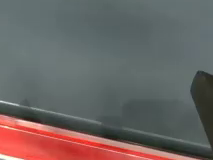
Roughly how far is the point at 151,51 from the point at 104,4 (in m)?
0.053

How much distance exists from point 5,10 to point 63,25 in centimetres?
4.7

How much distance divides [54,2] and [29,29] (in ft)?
0.106

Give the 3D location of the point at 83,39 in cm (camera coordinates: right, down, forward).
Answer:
(-1.8, -3.0, 24.9)

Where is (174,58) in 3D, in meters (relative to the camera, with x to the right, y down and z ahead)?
(0.047, -0.015, 0.254)

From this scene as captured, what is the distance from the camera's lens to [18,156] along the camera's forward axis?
9.27 inches

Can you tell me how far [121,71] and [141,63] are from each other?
1.6cm

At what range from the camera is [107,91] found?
0.232 metres

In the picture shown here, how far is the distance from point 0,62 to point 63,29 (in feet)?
0.179

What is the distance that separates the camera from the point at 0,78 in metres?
0.222

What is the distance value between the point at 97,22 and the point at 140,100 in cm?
7.0

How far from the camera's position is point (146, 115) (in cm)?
22.9

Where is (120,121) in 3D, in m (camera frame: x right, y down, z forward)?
(0.008, 0.028, 0.223)

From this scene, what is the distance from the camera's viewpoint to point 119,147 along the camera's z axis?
0.723 feet

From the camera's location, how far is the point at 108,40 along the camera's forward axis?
252 millimetres

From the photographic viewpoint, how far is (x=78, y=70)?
9.28 inches

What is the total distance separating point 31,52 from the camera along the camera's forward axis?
236 millimetres

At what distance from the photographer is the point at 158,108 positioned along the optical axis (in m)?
0.233
